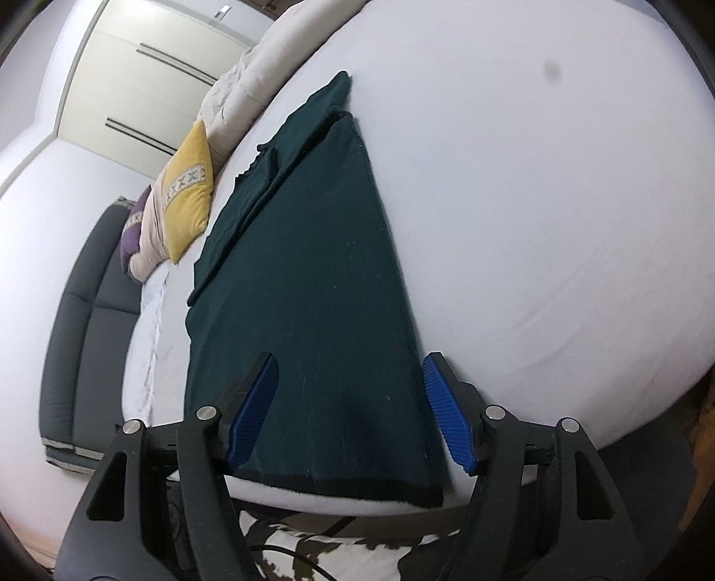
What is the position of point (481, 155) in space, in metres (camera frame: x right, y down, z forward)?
(0.077, -0.085, 0.139)

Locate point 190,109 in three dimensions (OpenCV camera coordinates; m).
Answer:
(-1.554, -1.785, 1.845)

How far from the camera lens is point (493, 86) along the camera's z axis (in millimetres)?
142

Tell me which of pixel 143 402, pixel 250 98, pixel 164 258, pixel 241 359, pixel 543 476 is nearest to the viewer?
pixel 543 476

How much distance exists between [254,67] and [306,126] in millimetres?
690

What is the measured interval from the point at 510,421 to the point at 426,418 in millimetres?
63

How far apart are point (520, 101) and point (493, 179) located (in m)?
0.07

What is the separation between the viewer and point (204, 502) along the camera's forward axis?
0.04 meters

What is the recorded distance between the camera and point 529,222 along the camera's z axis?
111mm

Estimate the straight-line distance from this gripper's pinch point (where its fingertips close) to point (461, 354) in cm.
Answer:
5.2

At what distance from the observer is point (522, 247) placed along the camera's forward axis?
0.368 feet

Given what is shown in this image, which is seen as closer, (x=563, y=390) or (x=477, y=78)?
(x=563, y=390)

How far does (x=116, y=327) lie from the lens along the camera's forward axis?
1425mm

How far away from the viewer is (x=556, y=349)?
8.9 centimetres

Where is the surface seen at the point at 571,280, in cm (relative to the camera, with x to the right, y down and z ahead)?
(9.2, -0.7, 9.0)

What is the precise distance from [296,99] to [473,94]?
1.707ft

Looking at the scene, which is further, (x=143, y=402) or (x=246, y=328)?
(x=143, y=402)

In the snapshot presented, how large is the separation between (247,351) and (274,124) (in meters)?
0.58

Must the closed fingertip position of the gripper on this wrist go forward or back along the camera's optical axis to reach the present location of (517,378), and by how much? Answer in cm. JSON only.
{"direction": "back", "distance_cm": 3.0}

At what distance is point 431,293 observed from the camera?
0.15 m

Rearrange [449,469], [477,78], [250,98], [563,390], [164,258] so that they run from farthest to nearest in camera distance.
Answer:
[164,258], [250,98], [477,78], [449,469], [563,390]

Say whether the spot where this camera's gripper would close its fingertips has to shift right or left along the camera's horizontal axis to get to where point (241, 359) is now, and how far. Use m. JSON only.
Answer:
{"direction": "left", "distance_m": 0.120}

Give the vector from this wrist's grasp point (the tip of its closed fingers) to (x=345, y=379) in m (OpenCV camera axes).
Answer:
(-0.006, 0.014, 0.036)

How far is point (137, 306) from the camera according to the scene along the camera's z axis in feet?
5.25

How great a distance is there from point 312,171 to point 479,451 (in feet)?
1.04

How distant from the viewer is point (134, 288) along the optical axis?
1.60 metres

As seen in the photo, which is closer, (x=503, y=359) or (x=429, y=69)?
(x=503, y=359)
